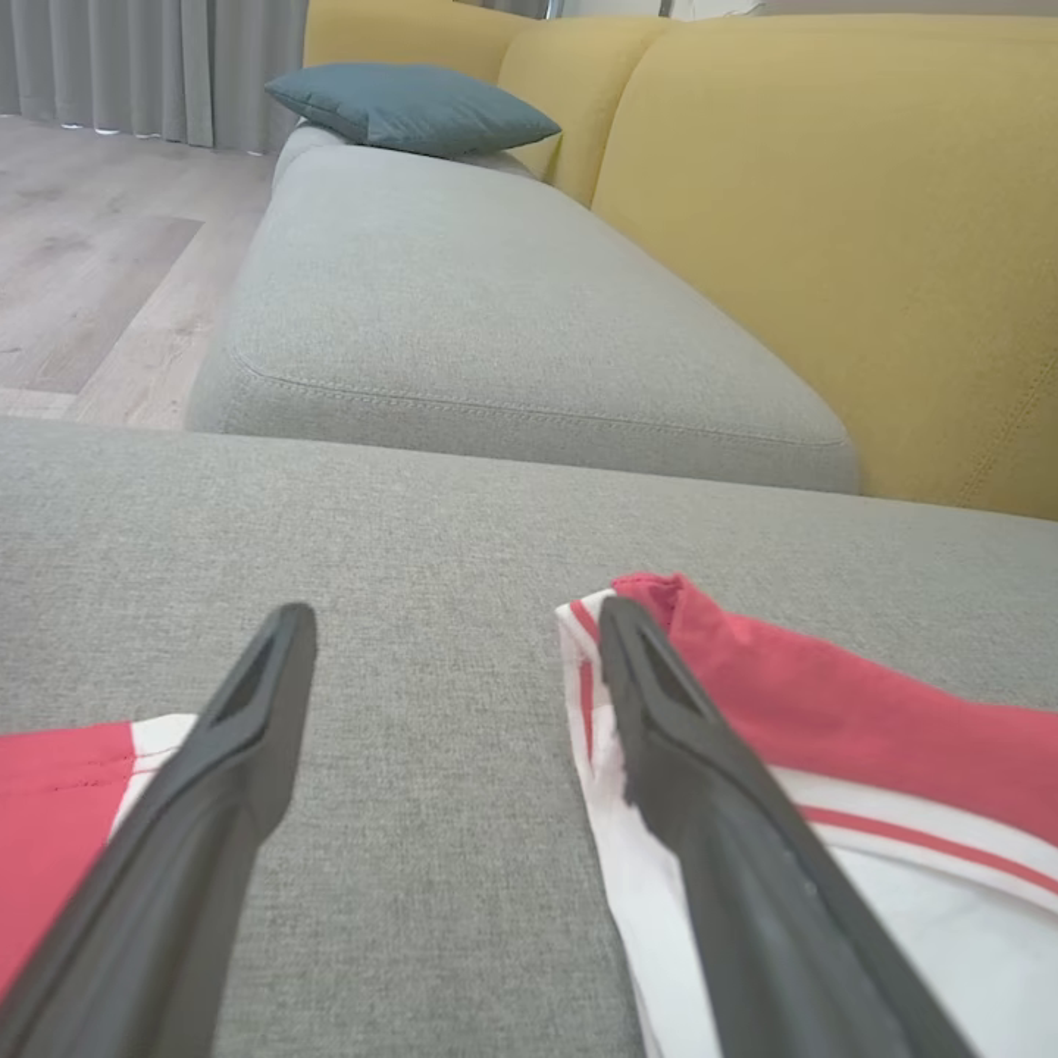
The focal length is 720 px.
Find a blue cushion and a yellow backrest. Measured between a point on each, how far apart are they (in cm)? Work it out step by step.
Blue cushion: pixel (403, 108), depth ≈ 139.5 cm
Yellow backrest: pixel (1036, 218), depth ≈ 51.4 cm
Gap in the image plane ≈ 82.9 cm
Depth gap = 139.5 - 51.4 = 88.1 cm
Distance = √(gap in the image plane² + depth gap²) = √(82.9² + 88.1²) = 121.0 cm
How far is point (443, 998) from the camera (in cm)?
14.9
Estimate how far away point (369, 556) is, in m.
0.271
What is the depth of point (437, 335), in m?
0.556
